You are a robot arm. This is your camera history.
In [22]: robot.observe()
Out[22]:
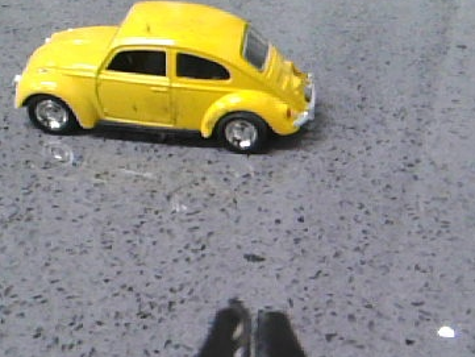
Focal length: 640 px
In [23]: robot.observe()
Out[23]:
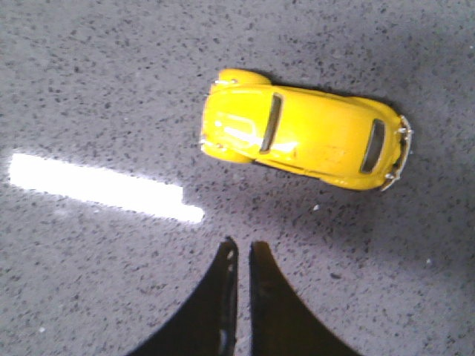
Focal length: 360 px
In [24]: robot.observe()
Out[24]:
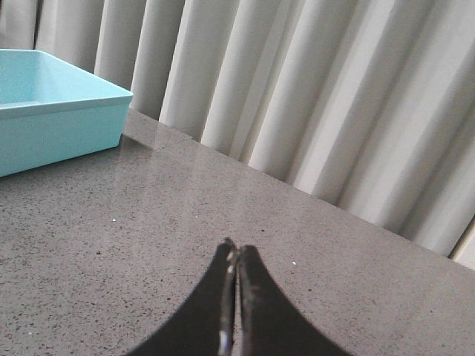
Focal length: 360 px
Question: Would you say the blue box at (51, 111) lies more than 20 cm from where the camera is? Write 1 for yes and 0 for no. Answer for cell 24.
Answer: 1

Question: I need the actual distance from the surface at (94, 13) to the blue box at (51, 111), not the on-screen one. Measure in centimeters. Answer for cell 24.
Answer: Roughly 49.7 cm in a straight line.

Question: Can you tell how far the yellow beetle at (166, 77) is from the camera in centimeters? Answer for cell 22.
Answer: 22.3 cm or so.

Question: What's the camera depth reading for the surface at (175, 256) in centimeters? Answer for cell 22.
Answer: I'd estimate 19.2 cm.

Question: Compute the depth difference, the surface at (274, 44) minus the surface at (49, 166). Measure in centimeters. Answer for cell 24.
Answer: The surface at (274, 44) is farther by 17.2 cm.

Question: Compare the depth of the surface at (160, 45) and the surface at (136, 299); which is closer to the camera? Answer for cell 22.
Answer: Going with the surface at (136, 299).

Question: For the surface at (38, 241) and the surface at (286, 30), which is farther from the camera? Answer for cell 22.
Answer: The surface at (286, 30), by depth.

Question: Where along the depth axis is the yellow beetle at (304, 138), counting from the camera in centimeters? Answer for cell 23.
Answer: 17.3 cm, roughly.

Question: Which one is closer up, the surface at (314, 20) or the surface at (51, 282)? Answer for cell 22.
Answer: The surface at (51, 282) is the nearer one.

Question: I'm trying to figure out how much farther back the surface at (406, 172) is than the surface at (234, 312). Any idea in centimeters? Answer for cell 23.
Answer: My estimate is 6.8 cm.

